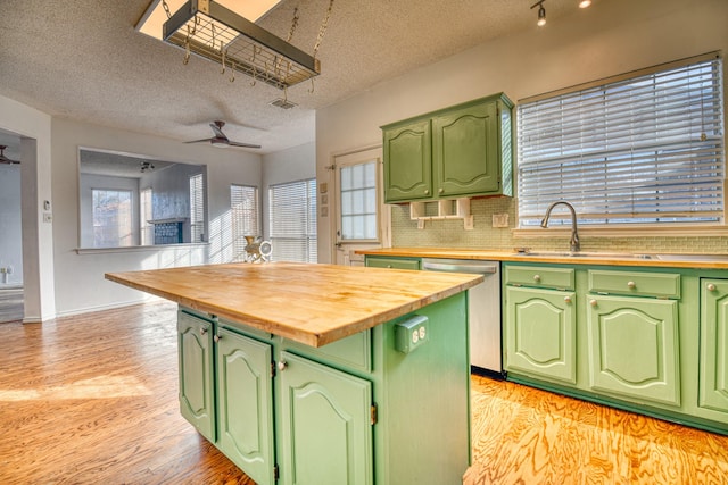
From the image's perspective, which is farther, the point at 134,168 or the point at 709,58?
the point at 134,168

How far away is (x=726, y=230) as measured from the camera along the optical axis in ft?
6.86

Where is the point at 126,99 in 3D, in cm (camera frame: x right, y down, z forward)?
(-288, -174, 408)

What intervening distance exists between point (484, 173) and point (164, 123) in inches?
185

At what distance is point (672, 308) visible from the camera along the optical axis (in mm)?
1785

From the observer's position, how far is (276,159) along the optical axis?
265 inches

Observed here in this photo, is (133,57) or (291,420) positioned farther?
(133,57)

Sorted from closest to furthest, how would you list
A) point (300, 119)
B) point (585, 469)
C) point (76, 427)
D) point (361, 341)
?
point (361, 341) → point (585, 469) → point (76, 427) → point (300, 119)

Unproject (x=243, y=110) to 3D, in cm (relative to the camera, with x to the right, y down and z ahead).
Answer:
(-162, -178, 452)

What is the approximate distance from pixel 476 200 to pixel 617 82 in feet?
4.30

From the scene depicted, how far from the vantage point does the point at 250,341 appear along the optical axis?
49.3 inches

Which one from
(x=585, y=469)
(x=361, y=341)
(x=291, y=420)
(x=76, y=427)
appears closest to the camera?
(x=361, y=341)

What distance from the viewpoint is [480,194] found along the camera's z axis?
2.76m

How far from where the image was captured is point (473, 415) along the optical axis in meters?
1.99

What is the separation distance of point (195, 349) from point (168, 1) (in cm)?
226

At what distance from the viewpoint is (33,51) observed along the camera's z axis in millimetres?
2975

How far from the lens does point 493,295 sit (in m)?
2.39

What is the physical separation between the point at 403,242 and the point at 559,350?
1868 mm

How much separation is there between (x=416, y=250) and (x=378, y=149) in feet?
4.75

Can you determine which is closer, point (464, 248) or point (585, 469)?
point (585, 469)

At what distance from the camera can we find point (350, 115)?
13.8 feet

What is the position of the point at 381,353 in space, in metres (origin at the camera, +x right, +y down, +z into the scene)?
(0.05, 0.30, 0.90)

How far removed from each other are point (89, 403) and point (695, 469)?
340 centimetres
